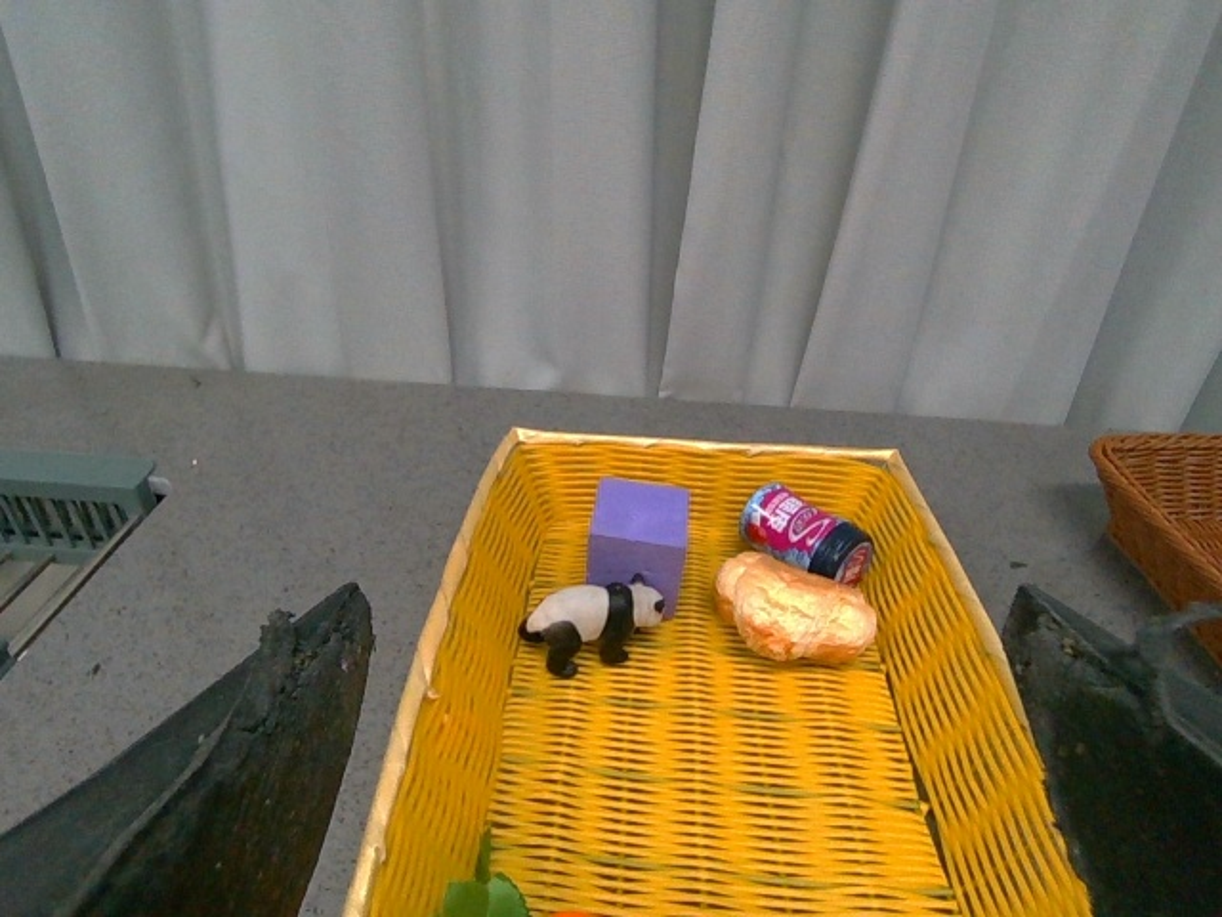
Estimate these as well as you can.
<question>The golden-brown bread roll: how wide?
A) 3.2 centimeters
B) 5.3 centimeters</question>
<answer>B)</answer>
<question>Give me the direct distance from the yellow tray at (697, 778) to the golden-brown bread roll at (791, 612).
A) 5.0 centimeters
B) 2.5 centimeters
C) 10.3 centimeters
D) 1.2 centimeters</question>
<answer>C)</answer>
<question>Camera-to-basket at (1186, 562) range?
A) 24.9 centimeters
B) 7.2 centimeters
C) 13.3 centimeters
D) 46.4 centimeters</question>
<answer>D)</answer>
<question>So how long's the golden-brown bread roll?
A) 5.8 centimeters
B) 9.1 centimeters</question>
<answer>B)</answer>
